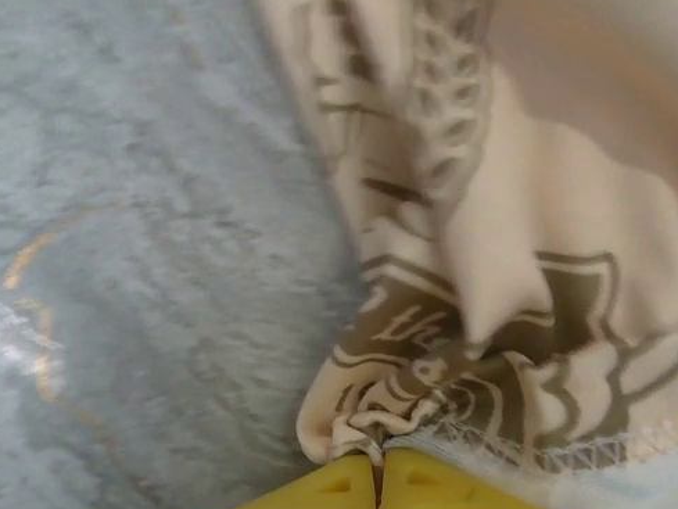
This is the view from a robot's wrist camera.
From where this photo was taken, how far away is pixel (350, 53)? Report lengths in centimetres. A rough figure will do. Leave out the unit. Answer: 8
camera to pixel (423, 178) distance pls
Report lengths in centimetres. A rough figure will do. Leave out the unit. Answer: 8
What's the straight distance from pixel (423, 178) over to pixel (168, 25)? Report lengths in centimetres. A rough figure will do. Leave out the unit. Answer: 4
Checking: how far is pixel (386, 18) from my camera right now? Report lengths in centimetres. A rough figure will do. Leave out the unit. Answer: 8
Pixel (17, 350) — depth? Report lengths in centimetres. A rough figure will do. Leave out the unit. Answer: 8
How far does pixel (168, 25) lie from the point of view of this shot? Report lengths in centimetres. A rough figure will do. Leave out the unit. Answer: 8
